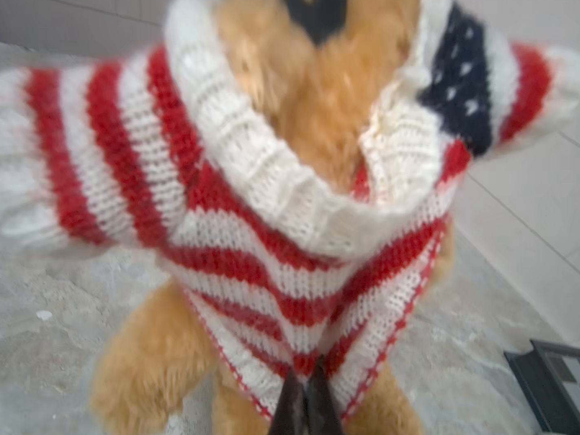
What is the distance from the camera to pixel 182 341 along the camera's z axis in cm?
11.5

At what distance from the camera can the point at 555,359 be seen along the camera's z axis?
308 millimetres

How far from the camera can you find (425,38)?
0.077 metres

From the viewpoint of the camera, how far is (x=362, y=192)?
0.065m

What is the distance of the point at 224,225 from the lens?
0.065 m

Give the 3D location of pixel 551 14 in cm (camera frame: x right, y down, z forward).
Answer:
(38.5, -27.9, 40.2)

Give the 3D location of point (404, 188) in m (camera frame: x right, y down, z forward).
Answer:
(0.028, -0.006, 0.067)

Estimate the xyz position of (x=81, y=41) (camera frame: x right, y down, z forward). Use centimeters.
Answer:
(-36.0, -28.5, 49.9)

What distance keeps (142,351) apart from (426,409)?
26.9cm

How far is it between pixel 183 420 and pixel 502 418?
1.045ft

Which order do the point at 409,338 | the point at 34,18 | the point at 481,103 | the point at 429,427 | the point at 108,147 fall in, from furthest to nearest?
the point at 34,18 → the point at 409,338 → the point at 429,427 → the point at 481,103 → the point at 108,147

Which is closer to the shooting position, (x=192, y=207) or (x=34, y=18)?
(x=192, y=207)

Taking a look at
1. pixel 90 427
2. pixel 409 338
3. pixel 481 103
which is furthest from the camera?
pixel 409 338

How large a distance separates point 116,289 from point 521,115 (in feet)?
0.920

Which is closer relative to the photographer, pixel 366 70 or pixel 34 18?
pixel 366 70

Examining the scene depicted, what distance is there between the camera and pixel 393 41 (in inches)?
2.90

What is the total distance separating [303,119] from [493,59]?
0.063 meters

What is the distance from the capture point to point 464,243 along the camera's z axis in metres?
0.482

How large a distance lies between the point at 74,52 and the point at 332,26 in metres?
0.617

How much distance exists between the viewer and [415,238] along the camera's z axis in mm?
69

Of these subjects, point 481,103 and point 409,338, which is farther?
point 409,338

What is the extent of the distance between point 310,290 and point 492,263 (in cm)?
57.2

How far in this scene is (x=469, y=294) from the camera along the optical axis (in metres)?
0.394
